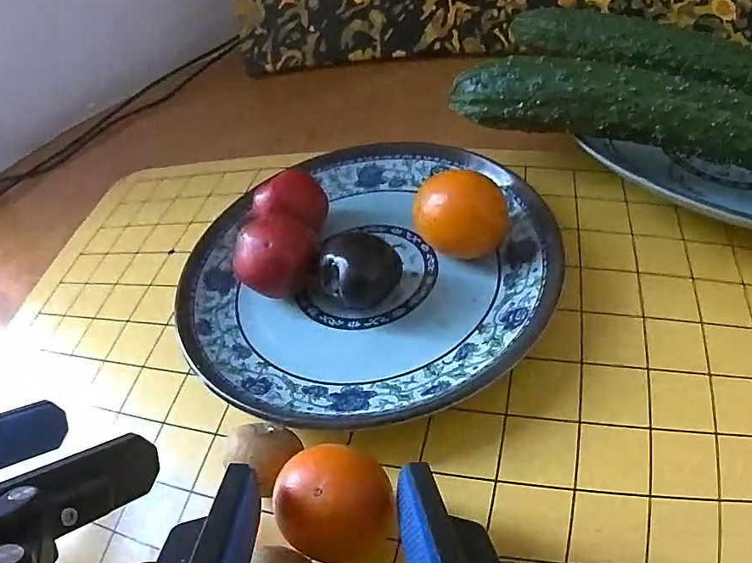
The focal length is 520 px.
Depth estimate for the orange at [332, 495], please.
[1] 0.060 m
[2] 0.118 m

2

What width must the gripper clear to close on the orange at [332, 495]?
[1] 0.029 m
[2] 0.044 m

1

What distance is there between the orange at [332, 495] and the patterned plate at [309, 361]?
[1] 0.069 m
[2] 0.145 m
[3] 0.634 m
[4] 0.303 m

1

